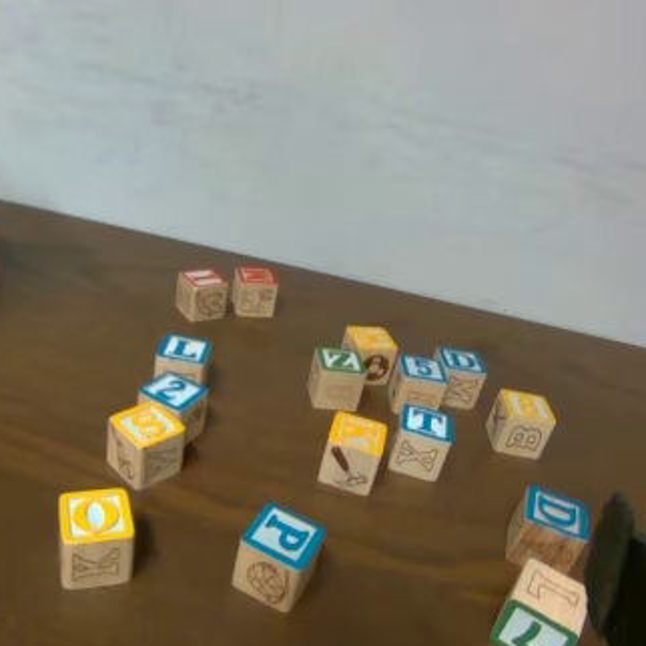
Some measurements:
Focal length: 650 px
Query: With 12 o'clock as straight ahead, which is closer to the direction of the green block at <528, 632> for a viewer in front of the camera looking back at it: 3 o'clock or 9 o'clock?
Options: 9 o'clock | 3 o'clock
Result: 9 o'clock
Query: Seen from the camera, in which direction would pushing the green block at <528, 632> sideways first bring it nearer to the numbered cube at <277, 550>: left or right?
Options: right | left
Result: left
